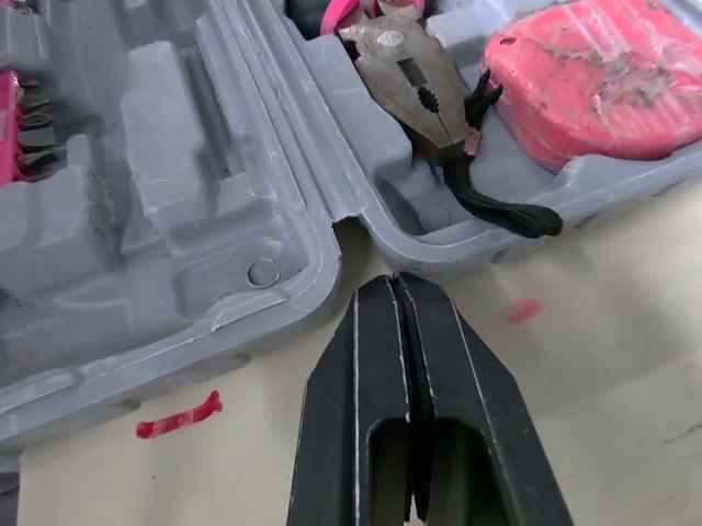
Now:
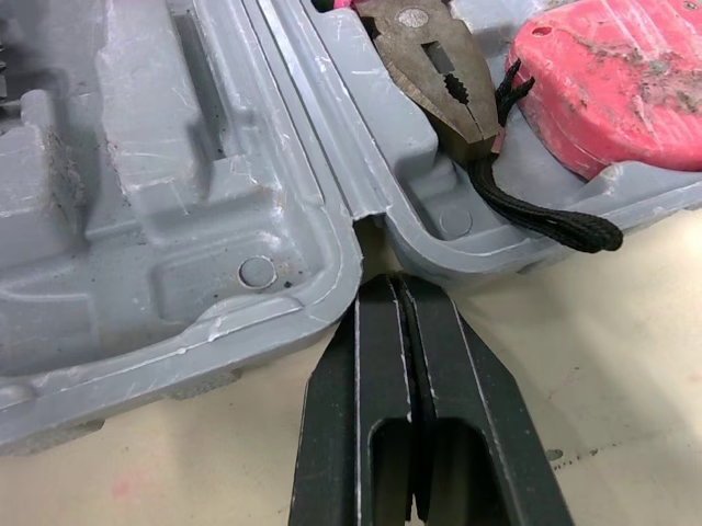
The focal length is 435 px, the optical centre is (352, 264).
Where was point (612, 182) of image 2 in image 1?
[572, 175]
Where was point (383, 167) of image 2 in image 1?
[359, 173]
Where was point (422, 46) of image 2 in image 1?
[398, 63]
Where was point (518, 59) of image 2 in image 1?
[488, 68]
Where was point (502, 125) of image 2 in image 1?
[478, 128]
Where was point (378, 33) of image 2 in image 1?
[359, 54]
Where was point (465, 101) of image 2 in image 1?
[436, 110]
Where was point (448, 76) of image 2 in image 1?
[421, 88]
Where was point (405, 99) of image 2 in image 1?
[382, 112]
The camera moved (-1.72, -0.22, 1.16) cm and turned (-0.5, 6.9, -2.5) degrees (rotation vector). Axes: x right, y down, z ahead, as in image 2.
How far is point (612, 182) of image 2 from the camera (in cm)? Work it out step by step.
Match in image 1: (572, 175)
Lens distortion: small
Without the rotation = (572, 175) rotated by (0.5, -6.9, 2.5) degrees = (514, 184)
Shift in x = 514 - 612 = -98 px
Pixels from centre = 514 - 352 = 162 px
Depth = (focal length * move right - pixels from centre * move ahead) / shift = (435 * (-1.72) - 162 * 1.16) / (-98) = (-748.2 - 187.92) / (-98) = -936.12 / (-98) = 9.6 cm
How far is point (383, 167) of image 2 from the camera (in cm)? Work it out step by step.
Match in image 1: (359, 173)
Lens distortion: small
Without the rotation = (359, 173) rotated by (0.5, -6.9, 2.5) degrees = (311, 168)
Shift in x = 311 - 383 = -72 px
Pixels from centre = 311 - 352 = -41 px
Depth = (focal length * move right - pixels from centre * move ahead) / shift = (435 * (-1.72) - (-41) * 1.16) / (-72) = (-748.2 - (-47.56)) / (-72) = -700.64 / (-72) = 9.7 cm
